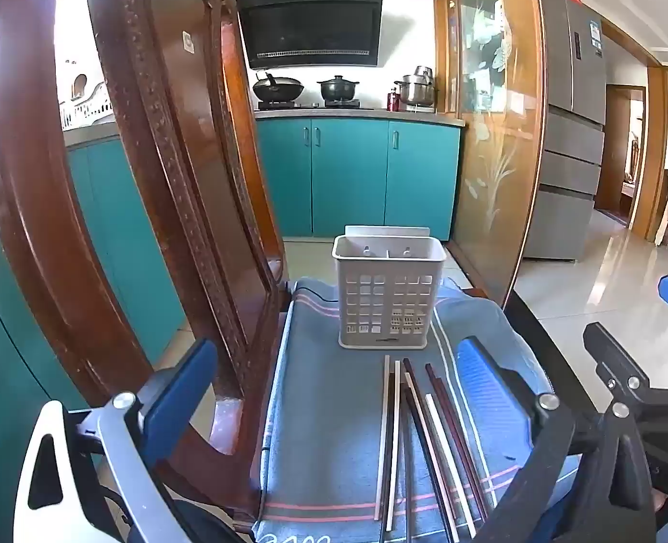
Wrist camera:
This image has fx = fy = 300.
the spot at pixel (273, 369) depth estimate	0.40 metres.
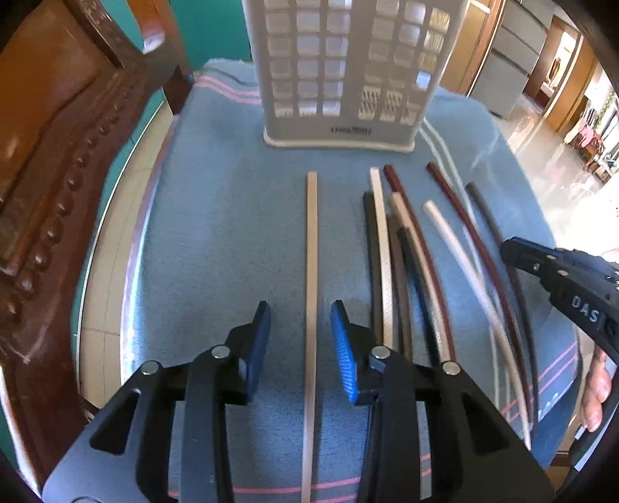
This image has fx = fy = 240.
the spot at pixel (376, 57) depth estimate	0.11 metres.
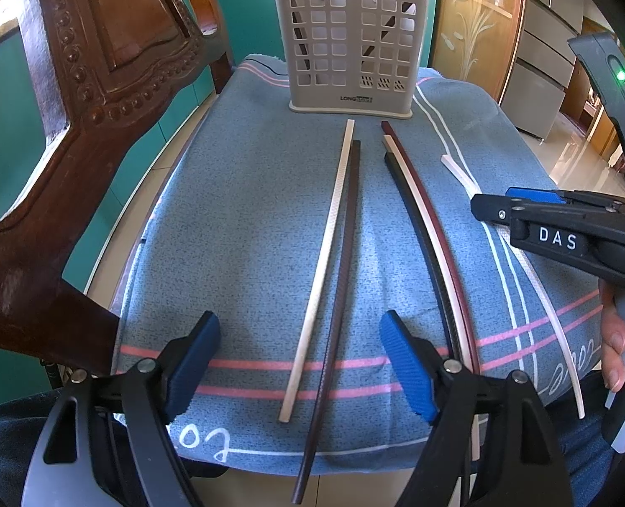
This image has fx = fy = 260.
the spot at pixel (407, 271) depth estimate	0.14 metres.
